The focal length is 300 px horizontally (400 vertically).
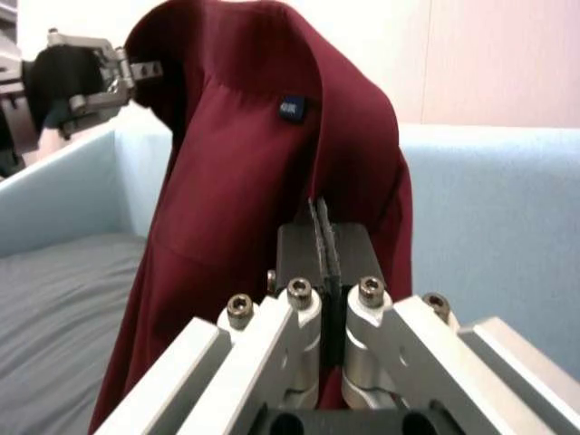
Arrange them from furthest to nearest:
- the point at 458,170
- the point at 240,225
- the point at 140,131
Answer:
the point at 140,131 > the point at 458,170 > the point at 240,225

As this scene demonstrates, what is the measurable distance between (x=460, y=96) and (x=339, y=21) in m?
0.32

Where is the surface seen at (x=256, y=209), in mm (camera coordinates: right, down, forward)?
(-16, -3, 155)

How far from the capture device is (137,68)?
0.808 ft

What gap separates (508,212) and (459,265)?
10.0cm

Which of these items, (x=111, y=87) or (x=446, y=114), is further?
(x=446, y=114)

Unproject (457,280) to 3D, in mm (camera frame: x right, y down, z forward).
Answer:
(307, 84, 523)

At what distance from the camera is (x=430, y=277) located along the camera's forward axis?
54.9 centimetres

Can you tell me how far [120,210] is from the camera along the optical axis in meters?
1.20

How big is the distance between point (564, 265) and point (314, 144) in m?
0.50

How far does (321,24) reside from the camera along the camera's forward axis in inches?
29.74

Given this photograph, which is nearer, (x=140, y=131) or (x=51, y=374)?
(x=51, y=374)

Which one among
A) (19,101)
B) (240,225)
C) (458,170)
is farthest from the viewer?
(458,170)

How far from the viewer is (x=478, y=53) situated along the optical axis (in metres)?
0.57

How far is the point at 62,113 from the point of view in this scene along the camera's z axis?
22.6 cm

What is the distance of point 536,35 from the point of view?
51.6 centimetres

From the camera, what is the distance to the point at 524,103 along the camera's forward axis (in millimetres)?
543

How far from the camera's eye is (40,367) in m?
0.52

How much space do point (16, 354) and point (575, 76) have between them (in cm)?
108.5

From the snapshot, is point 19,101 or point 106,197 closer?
point 19,101

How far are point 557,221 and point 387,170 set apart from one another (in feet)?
1.53

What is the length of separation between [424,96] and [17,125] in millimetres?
680

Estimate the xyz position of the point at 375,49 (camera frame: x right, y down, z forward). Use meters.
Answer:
(0.209, -0.299, 0.687)
